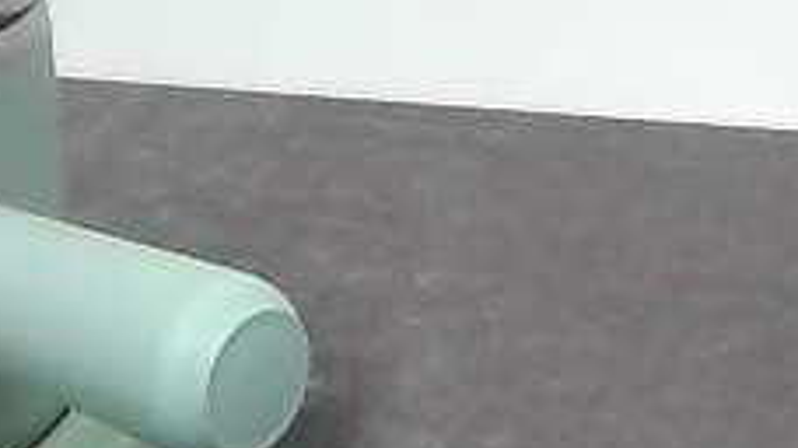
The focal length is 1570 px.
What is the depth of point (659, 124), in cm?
72.6
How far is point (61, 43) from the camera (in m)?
0.740
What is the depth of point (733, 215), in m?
0.629
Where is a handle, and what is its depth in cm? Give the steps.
Position in the image: (173, 348)
Endpoints: (53, 390), (98, 235)
Apparent size = sqrt((98 - 53)^2 + (390 - 235)^2) = 161 px
Actual size ≈ 2.7 cm
Depth = focal length * actual size / apparent size = 1570 * 2.7 / 161 = 26.3 cm
